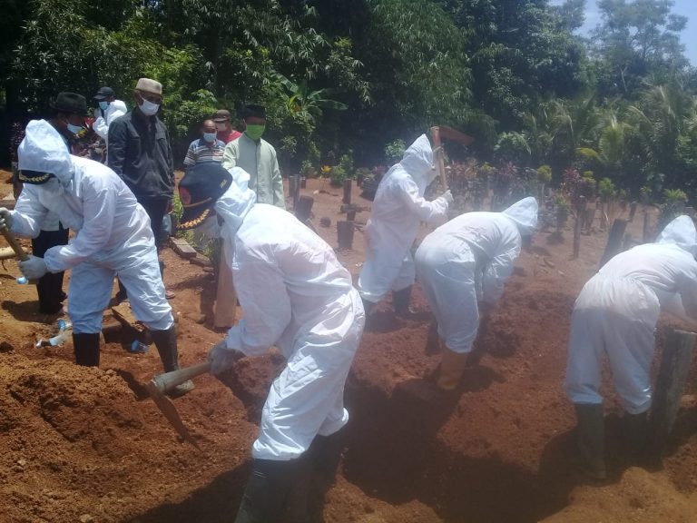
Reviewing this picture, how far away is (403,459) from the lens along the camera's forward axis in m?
4.04

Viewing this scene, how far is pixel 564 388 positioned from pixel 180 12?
1144cm

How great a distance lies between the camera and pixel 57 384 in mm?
3457

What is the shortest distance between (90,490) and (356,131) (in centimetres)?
1448

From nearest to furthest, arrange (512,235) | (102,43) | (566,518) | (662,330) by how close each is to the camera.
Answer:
(566,518), (512,235), (662,330), (102,43)

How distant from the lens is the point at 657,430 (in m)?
3.78

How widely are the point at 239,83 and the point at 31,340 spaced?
961cm

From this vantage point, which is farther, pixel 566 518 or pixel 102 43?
pixel 102 43

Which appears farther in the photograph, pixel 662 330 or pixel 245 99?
pixel 245 99

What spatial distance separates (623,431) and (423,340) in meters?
1.74

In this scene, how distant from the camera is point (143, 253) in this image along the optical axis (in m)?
3.82

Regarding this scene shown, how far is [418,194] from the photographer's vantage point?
202 inches

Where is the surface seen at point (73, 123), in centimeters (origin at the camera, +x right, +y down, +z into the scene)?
(-200, -100, 449)

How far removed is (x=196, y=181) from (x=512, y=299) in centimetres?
408

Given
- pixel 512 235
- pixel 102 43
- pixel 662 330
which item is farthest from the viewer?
pixel 102 43

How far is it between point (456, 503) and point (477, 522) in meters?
0.18

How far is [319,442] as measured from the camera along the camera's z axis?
3258 mm

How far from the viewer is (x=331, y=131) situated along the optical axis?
612 inches

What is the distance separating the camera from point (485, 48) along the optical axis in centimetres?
2012

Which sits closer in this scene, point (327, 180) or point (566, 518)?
point (566, 518)

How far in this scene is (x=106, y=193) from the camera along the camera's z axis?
3514mm

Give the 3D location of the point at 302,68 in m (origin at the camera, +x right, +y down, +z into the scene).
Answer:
(-1.09, -4.59, 14.70)

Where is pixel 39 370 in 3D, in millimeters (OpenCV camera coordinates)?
(-1778, 629, 3549)
